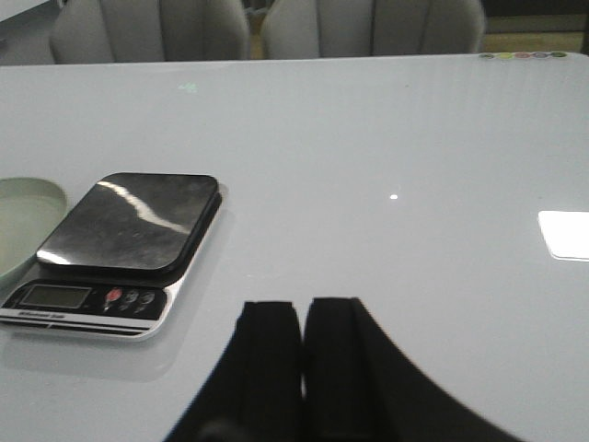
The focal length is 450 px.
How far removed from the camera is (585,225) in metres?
0.438

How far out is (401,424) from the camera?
6.7 cm

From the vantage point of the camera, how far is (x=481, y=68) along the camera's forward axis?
2.468 feet

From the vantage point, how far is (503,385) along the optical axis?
317 millimetres

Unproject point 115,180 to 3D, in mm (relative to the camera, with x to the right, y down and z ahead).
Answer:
(-192, -33, 495)

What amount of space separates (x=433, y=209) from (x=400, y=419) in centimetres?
43.0

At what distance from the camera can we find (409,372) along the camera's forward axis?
0.081 m

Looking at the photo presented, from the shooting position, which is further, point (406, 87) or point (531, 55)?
point (531, 55)

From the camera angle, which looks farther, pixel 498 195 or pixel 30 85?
pixel 30 85

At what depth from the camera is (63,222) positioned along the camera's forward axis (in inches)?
17.42

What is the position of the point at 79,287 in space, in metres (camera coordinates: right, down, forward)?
(-0.181, 0.066, 0.389)

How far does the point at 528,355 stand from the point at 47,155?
2.060 ft

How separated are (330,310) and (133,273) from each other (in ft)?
1.024

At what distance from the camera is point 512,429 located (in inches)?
11.58

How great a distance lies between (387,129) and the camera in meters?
0.619

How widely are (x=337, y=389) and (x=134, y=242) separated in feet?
1.176

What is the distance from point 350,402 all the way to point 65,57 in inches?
48.71

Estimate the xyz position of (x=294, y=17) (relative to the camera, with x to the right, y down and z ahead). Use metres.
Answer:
(0.008, -0.446, 1.052)

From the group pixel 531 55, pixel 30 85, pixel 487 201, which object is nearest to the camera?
pixel 487 201

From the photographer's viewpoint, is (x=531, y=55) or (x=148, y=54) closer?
(x=531, y=55)

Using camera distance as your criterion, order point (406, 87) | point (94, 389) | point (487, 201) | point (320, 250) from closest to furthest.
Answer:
point (94, 389), point (320, 250), point (487, 201), point (406, 87)

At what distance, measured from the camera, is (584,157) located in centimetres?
52.8

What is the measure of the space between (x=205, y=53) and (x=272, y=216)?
79.4 centimetres
